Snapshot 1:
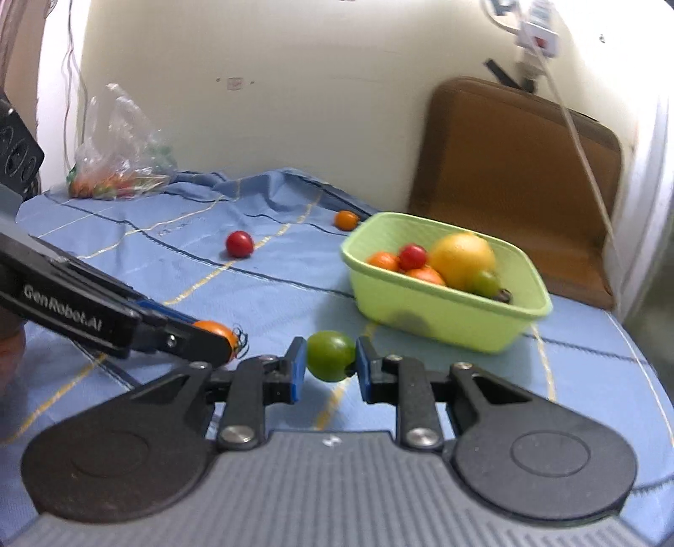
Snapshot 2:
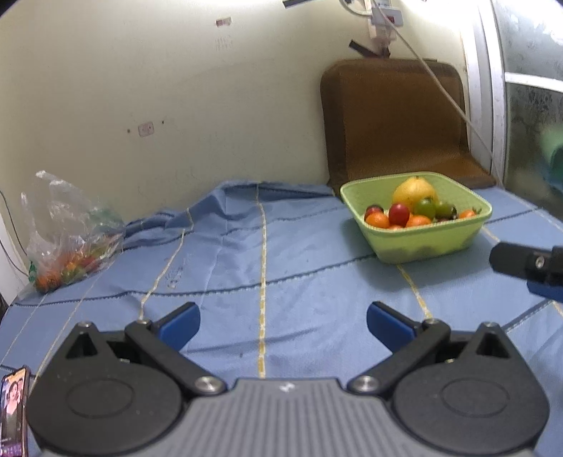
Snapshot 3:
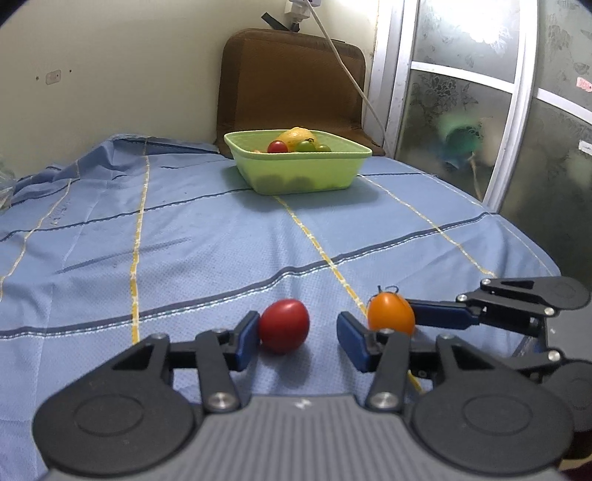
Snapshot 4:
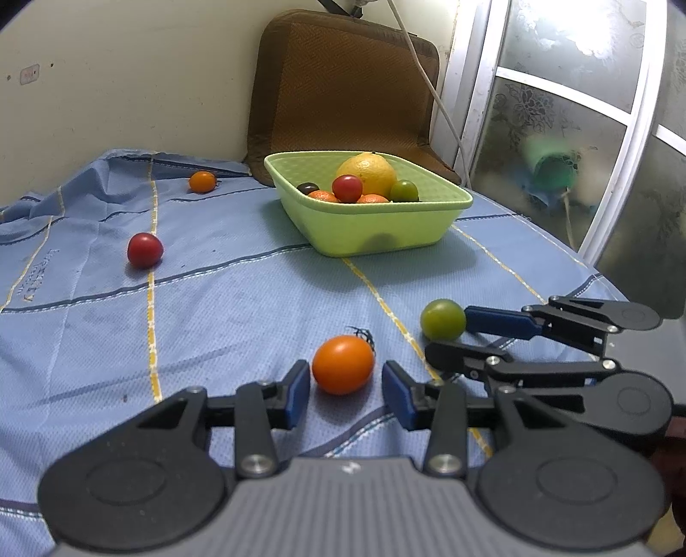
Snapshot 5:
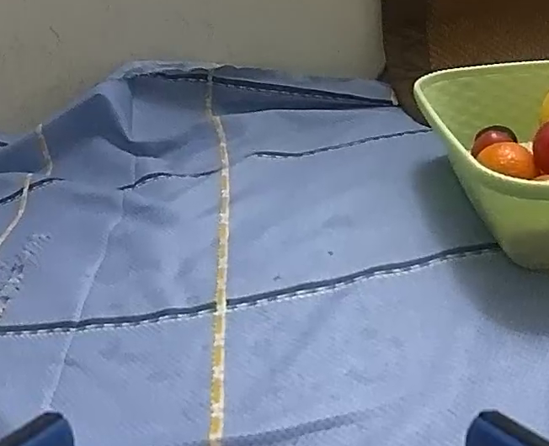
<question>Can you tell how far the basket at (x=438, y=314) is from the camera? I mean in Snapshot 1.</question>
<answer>Around 21.0 cm.</answer>
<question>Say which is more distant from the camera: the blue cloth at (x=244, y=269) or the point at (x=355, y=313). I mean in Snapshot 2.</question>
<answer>My answer is the blue cloth at (x=244, y=269).</answer>
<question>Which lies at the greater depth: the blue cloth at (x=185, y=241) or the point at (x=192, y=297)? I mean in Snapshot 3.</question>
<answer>The farther one is the blue cloth at (x=185, y=241).</answer>
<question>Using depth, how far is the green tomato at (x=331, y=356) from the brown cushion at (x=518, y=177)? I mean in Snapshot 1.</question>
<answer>It's about 43.5 cm.</answer>
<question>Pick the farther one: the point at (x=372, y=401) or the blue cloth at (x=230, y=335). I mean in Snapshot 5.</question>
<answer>The blue cloth at (x=230, y=335) is further away.</answer>
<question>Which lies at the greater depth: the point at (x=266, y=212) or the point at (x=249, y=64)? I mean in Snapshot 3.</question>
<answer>The point at (x=249, y=64) is deeper.</answer>
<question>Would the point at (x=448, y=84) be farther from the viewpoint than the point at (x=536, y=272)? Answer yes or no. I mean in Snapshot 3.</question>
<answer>yes</answer>
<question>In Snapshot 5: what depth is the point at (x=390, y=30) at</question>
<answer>It's 51.0 cm away.</answer>
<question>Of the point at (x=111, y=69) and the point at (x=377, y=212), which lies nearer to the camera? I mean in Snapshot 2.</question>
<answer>That's the point at (x=377, y=212).</answer>
